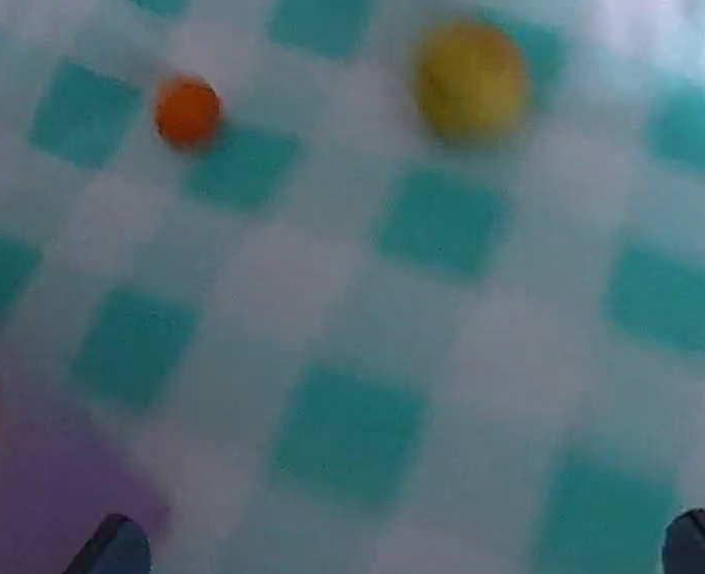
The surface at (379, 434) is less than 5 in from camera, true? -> nope
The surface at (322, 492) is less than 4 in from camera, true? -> nope
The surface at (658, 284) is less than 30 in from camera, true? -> yep
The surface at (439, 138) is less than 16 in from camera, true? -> yep
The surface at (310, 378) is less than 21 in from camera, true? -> yep
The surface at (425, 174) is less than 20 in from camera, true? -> yep
